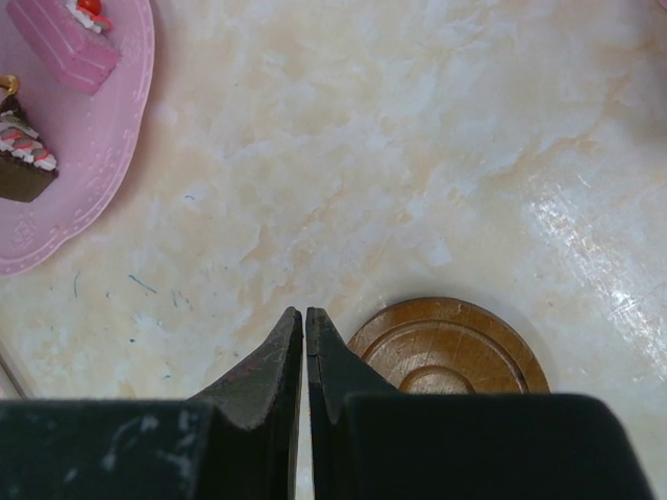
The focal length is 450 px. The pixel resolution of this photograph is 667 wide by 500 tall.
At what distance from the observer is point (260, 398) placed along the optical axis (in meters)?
0.075

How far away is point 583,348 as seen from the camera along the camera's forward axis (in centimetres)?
22.1

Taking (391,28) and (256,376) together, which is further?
(391,28)

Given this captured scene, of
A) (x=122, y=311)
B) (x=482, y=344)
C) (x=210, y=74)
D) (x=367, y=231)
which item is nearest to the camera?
(x=482, y=344)

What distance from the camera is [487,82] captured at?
0.749 feet

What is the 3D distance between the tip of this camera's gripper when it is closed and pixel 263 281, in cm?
12.1

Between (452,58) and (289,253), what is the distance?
13.5 cm

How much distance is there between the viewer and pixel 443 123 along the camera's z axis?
235 millimetres

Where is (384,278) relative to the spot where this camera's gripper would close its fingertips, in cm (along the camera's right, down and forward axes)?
(3.6, -0.6, 9.7)

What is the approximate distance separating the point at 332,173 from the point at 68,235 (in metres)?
0.175

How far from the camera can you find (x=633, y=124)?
0.212m

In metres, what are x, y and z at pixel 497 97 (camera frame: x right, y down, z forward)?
(0.082, -0.076, 0.227)

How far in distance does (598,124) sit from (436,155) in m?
0.076

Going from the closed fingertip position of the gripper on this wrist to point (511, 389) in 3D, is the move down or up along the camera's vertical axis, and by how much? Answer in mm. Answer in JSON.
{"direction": "down", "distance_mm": 47}

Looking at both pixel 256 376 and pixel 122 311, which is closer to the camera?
pixel 256 376

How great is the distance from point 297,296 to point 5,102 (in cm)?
24.2

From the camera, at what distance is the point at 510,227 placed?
0.748 ft

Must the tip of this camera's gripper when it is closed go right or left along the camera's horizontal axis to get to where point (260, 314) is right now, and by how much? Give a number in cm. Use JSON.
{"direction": "left", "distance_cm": 3.5}

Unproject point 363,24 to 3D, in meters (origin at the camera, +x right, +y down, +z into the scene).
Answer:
(0.016, -0.122, 0.244)

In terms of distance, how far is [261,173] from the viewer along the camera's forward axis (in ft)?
0.862

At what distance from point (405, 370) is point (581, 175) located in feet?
0.423

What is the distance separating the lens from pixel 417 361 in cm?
23.5

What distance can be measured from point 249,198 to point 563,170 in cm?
16.7

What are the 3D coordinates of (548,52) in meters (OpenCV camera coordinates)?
(0.104, -0.096, 0.220)

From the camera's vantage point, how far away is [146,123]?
0.283m

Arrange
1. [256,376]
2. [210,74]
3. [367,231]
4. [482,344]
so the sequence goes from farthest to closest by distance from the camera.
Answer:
[210,74]
[367,231]
[482,344]
[256,376]

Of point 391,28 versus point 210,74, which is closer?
point 391,28
